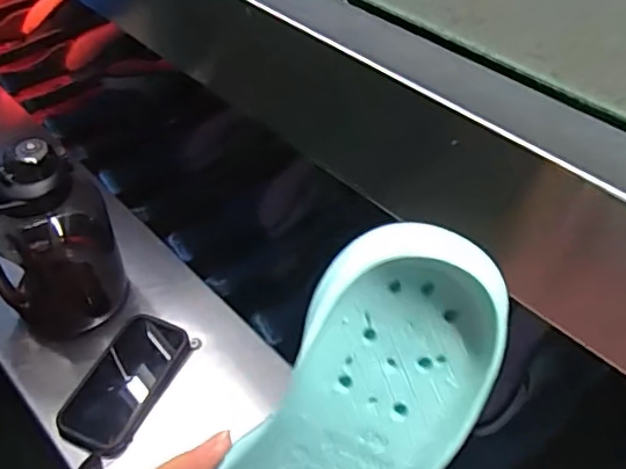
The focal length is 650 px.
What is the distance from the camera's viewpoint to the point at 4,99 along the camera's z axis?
1.166 m

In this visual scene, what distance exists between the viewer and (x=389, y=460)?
0.873ft

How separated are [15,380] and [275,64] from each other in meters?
0.492

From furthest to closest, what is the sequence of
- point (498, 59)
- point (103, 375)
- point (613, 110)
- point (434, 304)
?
point (103, 375)
point (498, 59)
point (613, 110)
point (434, 304)

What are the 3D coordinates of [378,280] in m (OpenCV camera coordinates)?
(0.025, 0.018, 0.252)

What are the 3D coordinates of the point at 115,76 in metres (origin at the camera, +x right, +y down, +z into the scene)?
(-0.340, -0.273, 1.104)

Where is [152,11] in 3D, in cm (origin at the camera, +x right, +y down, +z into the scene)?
(-12.7, -17.7, 51.0)

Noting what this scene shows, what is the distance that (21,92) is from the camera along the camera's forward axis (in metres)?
1.249

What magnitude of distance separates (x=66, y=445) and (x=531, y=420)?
1.615 ft

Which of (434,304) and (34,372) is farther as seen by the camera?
(34,372)

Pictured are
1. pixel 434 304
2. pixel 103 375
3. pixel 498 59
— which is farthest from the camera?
pixel 103 375

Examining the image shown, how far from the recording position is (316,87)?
0.436m

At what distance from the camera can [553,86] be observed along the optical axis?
342 mm

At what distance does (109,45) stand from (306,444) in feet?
3.692

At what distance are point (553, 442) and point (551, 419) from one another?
24 mm

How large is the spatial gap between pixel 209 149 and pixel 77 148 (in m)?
0.228

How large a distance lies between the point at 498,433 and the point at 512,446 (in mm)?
19

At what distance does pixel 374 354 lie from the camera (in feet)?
0.854

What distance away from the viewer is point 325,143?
48.2 cm

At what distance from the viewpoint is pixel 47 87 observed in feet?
4.119

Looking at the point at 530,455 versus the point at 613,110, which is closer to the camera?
the point at 613,110

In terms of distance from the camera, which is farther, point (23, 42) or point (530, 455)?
point (23, 42)

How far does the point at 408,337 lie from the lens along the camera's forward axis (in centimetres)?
25.8
